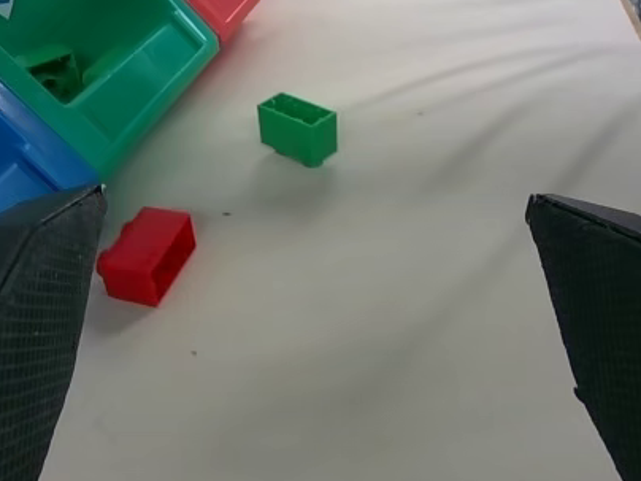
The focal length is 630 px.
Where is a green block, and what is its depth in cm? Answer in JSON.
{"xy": [295, 127], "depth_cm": 26.5}
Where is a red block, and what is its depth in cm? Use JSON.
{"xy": [140, 267], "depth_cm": 20.3}
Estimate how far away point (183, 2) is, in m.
0.313
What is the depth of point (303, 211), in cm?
24.4
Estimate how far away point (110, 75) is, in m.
0.251
